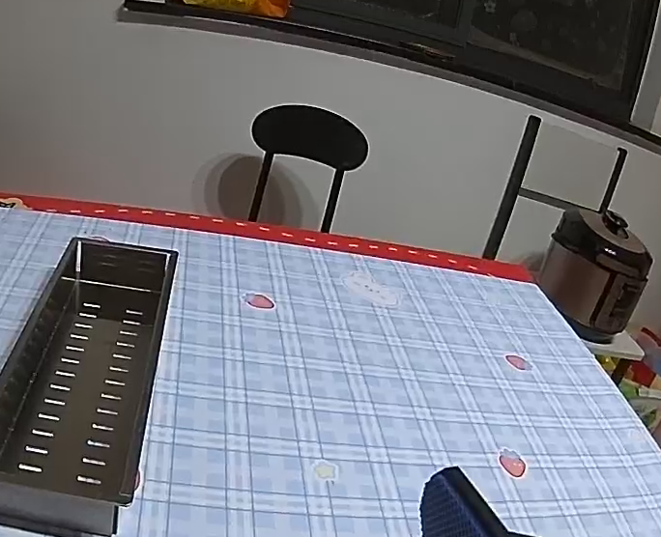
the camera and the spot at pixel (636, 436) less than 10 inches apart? No
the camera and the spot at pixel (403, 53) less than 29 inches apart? No
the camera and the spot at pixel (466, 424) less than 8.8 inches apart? No
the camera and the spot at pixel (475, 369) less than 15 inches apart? No
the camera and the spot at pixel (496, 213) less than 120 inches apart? Yes
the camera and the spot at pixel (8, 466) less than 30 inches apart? Yes
